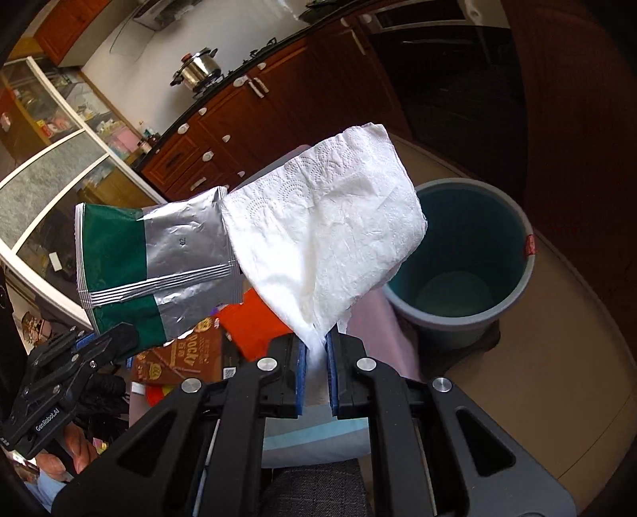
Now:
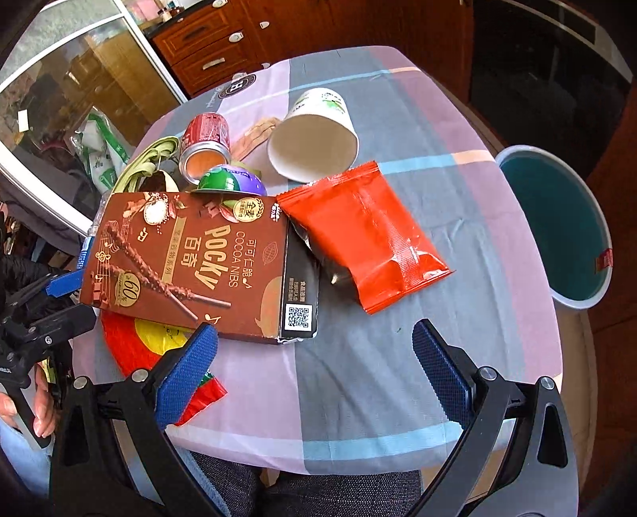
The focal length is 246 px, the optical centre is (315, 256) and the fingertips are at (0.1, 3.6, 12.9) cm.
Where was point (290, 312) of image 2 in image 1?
[226, 371]
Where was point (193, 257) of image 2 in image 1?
[182, 352]
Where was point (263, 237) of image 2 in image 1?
[212, 337]
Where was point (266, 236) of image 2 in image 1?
[213, 336]
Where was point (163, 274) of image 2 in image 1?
[170, 362]
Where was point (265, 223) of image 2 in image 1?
[212, 329]
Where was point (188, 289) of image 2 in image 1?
[182, 367]
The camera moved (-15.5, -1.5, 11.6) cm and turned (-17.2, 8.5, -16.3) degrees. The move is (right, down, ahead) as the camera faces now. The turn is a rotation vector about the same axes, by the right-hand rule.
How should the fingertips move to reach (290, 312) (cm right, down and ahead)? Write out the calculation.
Same point in image 1: (226, 371)
Lens distortion: too large to triangulate
Depth ≈ 14.7 cm
Right of the camera = (x - centre x) · depth / focal length = (290 - 315) · 14.7 / 246 = -1.5 cm
Down from the camera = (y - centre y) · depth / focal length = (312 - 256) · 14.7 / 246 = 3.3 cm
Offset = (right, down, depth) - fingertips = (-1.5, 3.3, 14.7) - (0.1, 3.6, 12.9) = (-1.6, -0.3, 1.8) cm
Between the fingers? no
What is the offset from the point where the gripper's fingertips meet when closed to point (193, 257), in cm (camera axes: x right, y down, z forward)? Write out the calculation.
Same point in image 1: (182, 352)
Lens distortion: too large to triangulate
Depth ≈ 15.1 cm
Right of the camera ≈ -8.2 cm
Down from the camera ≈ 0.0 cm
Offset = (right, down, depth) - fingertips = (-8.2, 0.0, 15.1) - (0.1, 3.6, 12.9) = (-8.3, -3.6, 2.2) cm
Between the fingers? no
